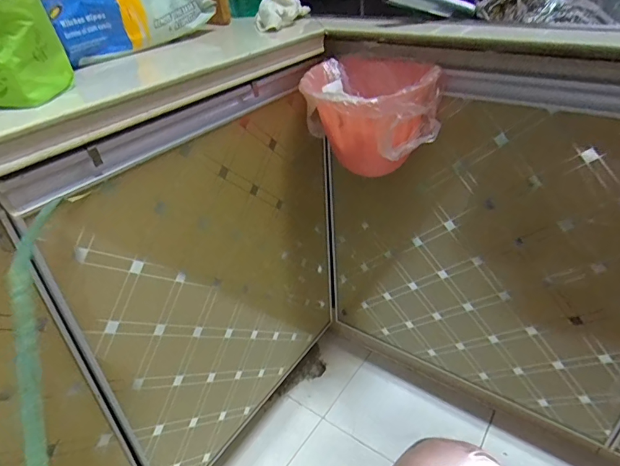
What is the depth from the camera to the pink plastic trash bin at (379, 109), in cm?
60.4
